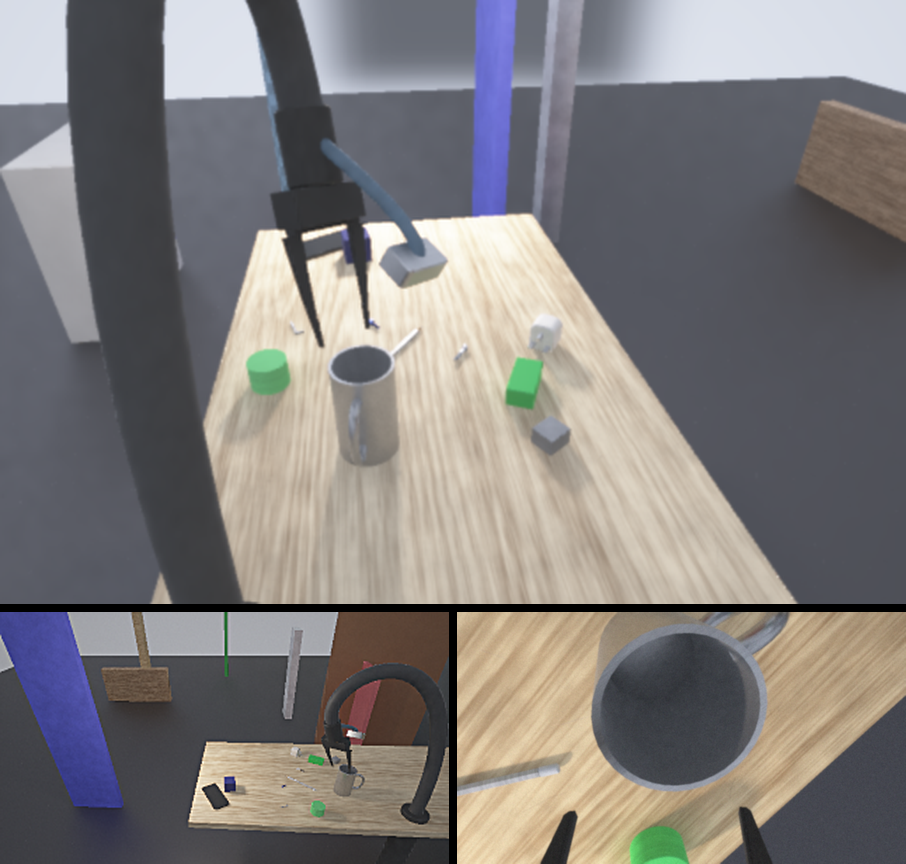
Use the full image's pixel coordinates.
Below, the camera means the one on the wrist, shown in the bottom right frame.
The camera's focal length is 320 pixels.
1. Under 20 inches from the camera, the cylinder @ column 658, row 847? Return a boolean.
True
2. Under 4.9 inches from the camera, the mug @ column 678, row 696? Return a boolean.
False
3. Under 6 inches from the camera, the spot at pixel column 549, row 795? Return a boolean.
False
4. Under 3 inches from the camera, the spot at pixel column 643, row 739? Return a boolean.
False
